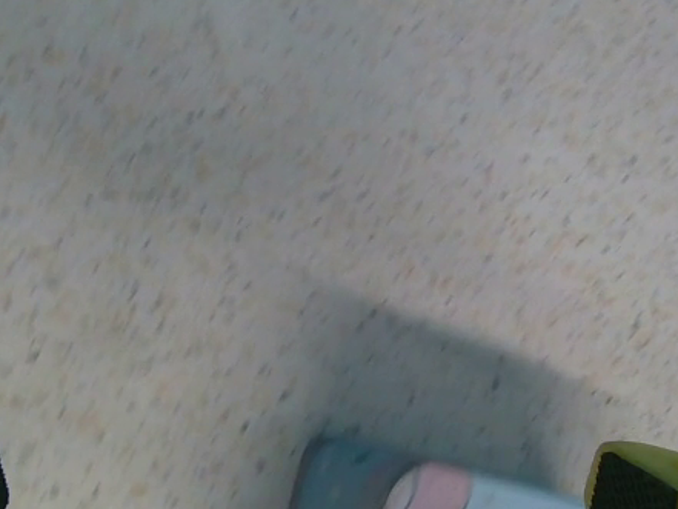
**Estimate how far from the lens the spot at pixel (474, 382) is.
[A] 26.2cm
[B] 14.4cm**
[A]

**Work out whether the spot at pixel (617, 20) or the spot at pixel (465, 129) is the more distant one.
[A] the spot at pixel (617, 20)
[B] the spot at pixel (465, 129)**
[A]

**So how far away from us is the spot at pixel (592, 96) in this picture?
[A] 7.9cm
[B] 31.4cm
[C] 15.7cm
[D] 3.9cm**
[B]

